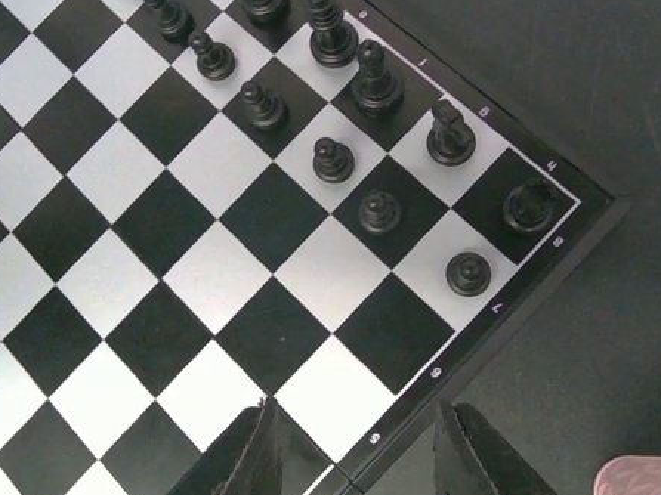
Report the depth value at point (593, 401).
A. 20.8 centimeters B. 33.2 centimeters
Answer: A
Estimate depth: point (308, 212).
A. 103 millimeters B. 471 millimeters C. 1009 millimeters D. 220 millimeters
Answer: D
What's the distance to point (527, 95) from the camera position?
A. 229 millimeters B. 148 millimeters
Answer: A
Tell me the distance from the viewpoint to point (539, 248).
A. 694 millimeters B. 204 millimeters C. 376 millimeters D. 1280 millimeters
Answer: B
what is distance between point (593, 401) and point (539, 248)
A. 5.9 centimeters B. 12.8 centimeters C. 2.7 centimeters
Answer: A
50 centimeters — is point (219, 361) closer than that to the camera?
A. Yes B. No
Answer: A
